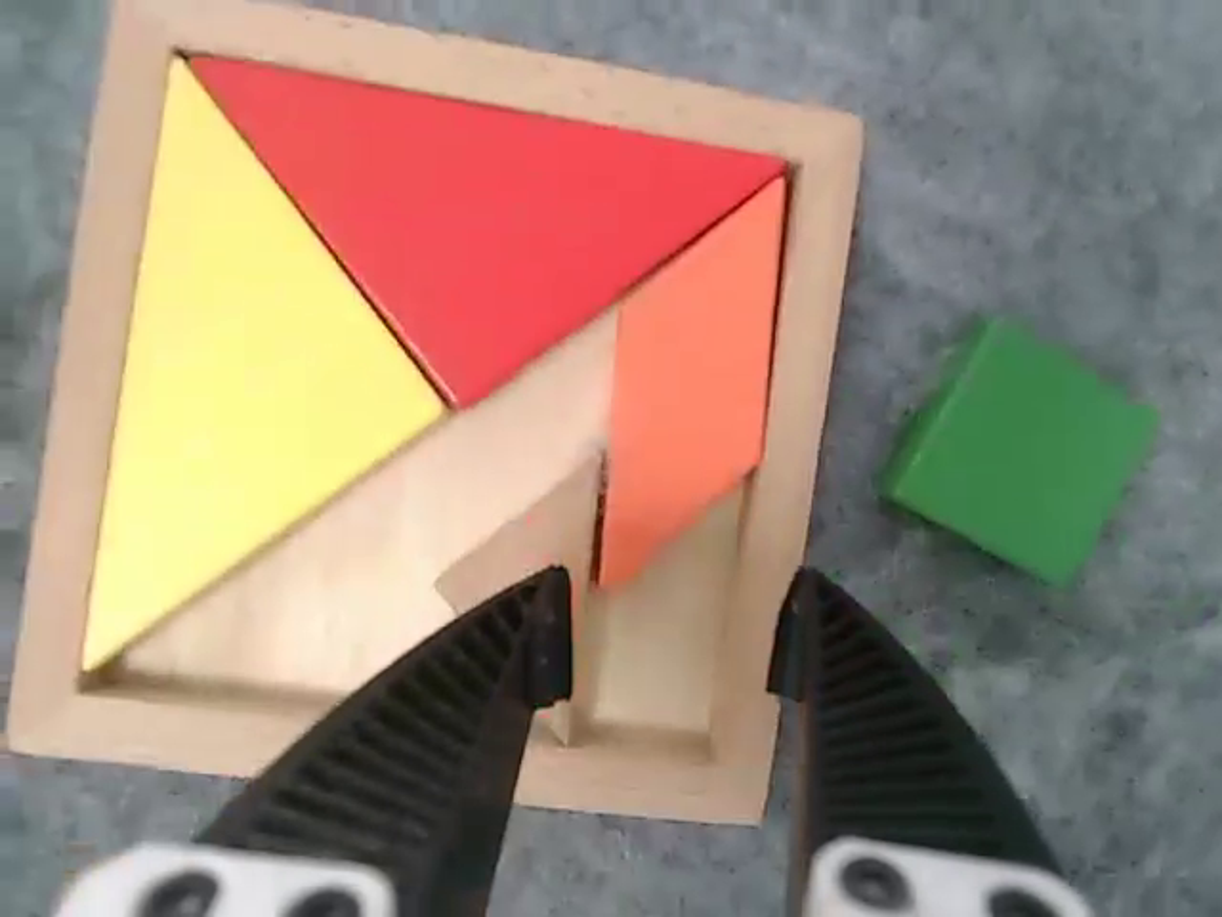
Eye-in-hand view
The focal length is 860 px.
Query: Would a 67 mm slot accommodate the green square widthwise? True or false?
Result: true
